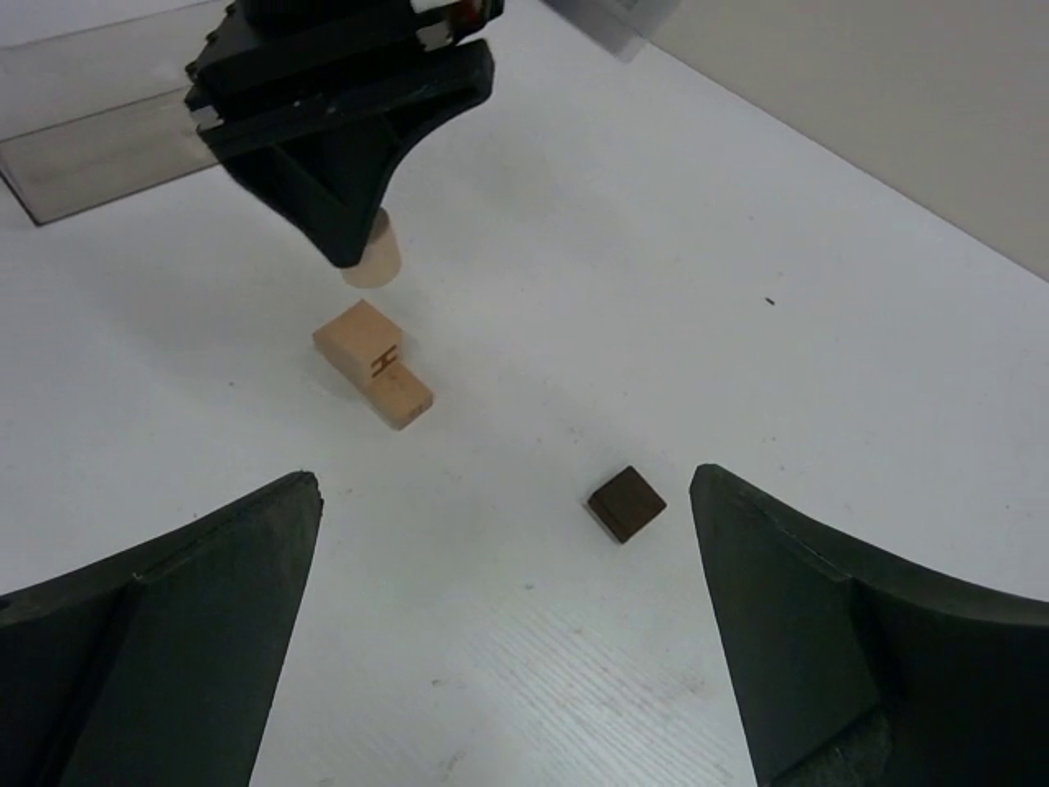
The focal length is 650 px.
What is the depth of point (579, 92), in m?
0.536
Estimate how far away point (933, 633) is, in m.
0.060
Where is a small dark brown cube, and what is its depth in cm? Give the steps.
Pixel: (625, 504)
Edges: (603, 524), (648, 484)
Size in the image = √((648 - 603)² + (524 - 484)²) = 60 px
Actual size ≈ 3.3 cm
Distance = focal length · actual size / size in the image = 650 · 3.3 / 60 = 35.8 cm
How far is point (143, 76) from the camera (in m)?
0.470
